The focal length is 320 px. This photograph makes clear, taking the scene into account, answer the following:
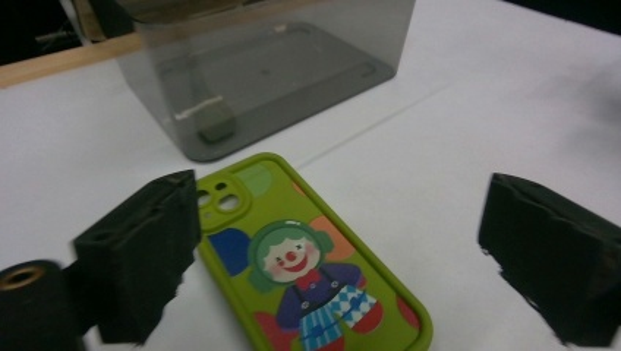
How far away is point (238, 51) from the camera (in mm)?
188

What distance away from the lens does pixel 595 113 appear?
28.7 cm

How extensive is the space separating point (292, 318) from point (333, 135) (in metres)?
0.148

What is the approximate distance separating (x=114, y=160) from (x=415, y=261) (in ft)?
0.709

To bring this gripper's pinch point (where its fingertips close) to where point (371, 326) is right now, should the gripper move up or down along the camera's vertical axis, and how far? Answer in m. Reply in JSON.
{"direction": "down", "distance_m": 0.062}

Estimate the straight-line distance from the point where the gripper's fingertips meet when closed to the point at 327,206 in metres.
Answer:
0.077

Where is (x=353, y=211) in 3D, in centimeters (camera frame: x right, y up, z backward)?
(2.8, -2.3, -20.5)

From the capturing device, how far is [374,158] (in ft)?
0.781

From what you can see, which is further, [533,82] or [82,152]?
[533,82]

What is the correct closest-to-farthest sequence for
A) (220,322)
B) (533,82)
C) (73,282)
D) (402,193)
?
(73,282) < (220,322) < (402,193) < (533,82)

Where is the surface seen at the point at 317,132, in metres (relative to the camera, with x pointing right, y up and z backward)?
(0.005, 0.035, -0.257)

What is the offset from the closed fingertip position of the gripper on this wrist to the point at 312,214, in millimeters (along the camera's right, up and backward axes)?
(-8, -15, -75)

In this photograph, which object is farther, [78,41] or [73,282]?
[78,41]

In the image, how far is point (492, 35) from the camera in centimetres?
39.3

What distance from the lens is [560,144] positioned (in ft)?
0.841

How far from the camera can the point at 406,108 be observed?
283 mm

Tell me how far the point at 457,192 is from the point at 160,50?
0.203 m

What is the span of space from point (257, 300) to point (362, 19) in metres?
0.211

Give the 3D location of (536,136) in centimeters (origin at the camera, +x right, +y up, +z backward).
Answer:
(18.8, 3.3, -26.2)

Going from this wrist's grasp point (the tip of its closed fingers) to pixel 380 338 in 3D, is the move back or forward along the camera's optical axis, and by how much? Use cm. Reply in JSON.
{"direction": "forward", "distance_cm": 2.9}

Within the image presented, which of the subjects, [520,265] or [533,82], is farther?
[533,82]

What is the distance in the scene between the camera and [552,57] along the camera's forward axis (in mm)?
360

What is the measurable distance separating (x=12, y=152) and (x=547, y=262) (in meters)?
0.317

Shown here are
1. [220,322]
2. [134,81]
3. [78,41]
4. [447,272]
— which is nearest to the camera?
[220,322]

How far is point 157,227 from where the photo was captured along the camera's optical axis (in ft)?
0.232

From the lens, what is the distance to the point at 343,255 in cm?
17.0

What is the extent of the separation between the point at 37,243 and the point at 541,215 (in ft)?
0.786
